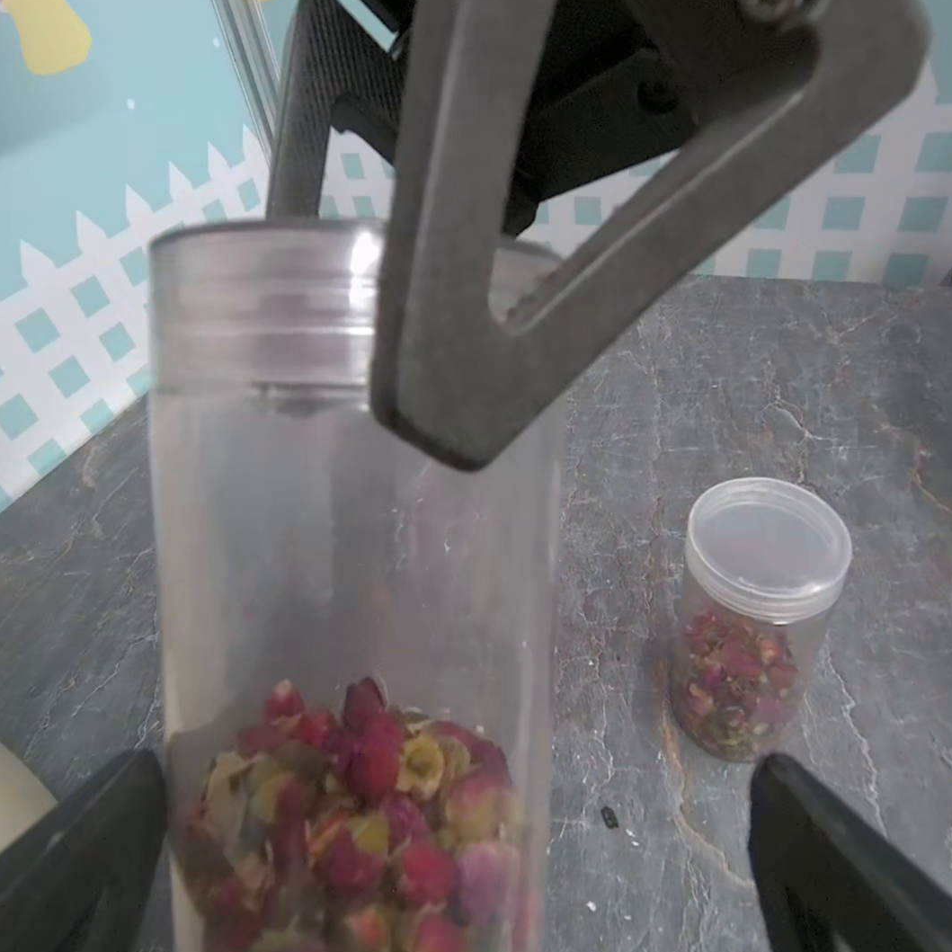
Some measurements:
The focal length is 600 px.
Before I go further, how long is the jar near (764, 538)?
13 centimeters

